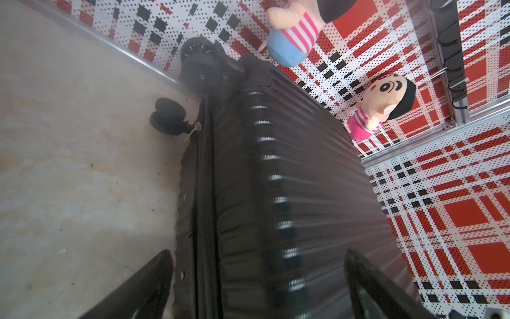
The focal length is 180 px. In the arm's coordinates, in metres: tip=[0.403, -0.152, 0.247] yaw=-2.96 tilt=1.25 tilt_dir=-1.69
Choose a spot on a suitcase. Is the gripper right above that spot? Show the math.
Suitcase: at (279, 205)
Where the gripper would land: (141, 286)
Gap right in the picture: about 0.041 m
Gap up in the picture: about 0.046 m
Picture right, in the arm's axes = (cos(yaw), sin(yaw)) = (cos(-2.96), sin(-2.96)) = (-0.984, -0.181)
Picture up, in the arm's axes = (-sin(yaw), cos(yaw)) = (0.181, -0.984)
Move = gap right * picture right + gap up * picture up = 0.041 * (-0.984, -0.181) + 0.046 * (0.181, -0.984) = (-0.032, -0.053) m
New position = tip + move = (0.403, -0.152) + (-0.032, -0.053) = (0.371, -0.205) m
Length of the move = sqrt((-0.032)^2 + (-0.053)^2) = 0.062 m
Lined up (within 0.02 m)? 0.062 >= 0.02, so no
